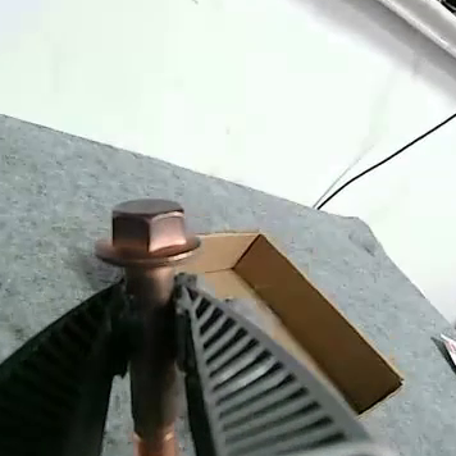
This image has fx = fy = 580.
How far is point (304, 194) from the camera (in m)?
0.75
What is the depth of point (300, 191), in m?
0.75
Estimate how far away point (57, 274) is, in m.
0.35
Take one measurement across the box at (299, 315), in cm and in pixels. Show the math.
Real span ~ 17.0 cm
Opposite edges: (203, 235), (392, 393)
Apparent span = sqrt((392 - 203)**2 + (393 - 235)**2) = 246 px
